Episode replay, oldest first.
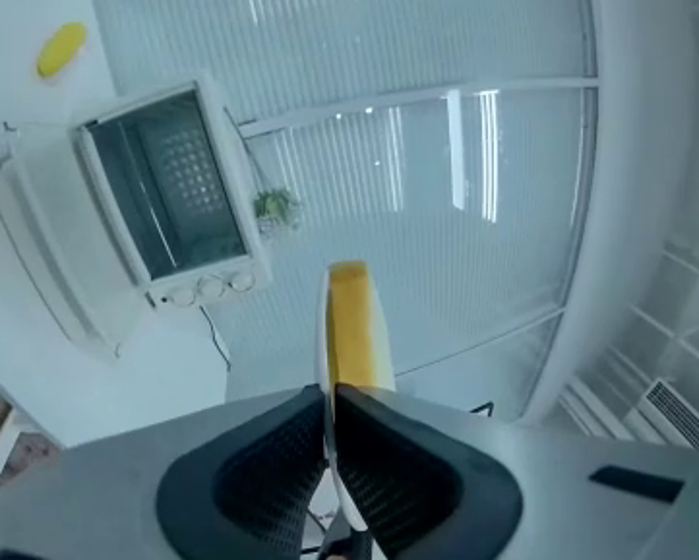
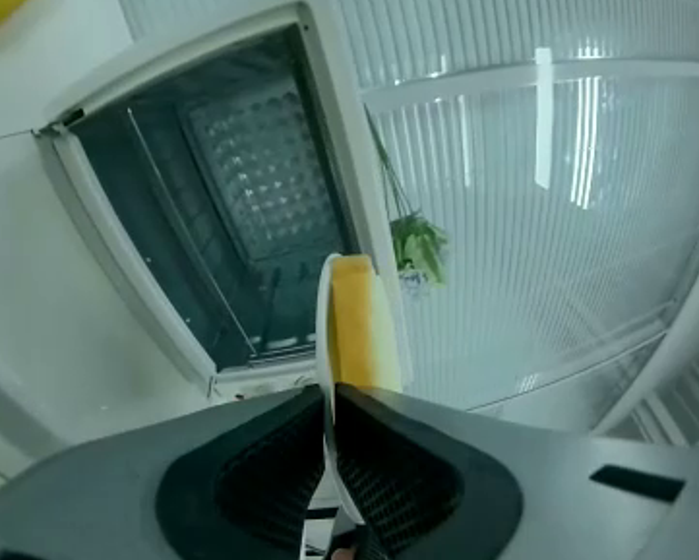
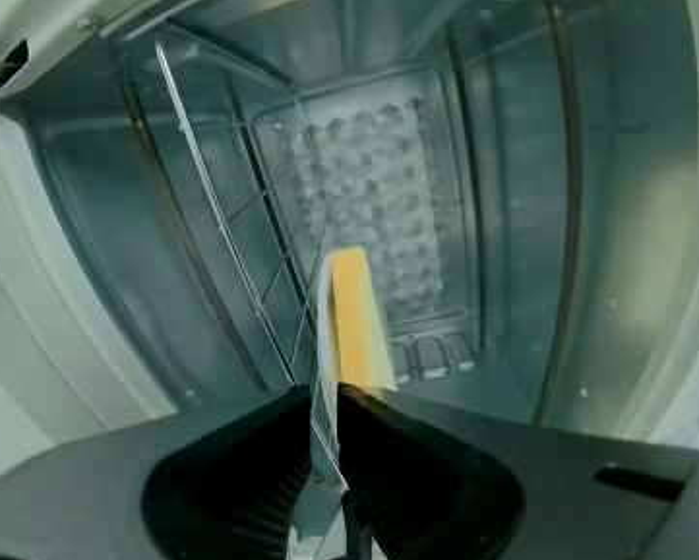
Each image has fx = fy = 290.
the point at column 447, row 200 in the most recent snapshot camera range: 29.1 cm
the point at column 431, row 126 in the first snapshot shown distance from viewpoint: 78.8 cm
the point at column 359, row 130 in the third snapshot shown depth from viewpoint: 26.2 cm
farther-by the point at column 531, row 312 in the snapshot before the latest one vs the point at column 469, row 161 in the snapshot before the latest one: 28.0 cm
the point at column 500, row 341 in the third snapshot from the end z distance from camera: 144.3 cm
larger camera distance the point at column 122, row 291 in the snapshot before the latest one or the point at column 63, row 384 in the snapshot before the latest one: the point at column 122, row 291 in the snapshot before the latest one
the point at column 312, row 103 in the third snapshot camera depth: 24.5 cm
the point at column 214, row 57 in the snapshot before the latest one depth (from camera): 15.7 cm
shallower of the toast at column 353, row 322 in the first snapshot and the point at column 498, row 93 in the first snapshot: the toast at column 353, row 322 in the first snapshot
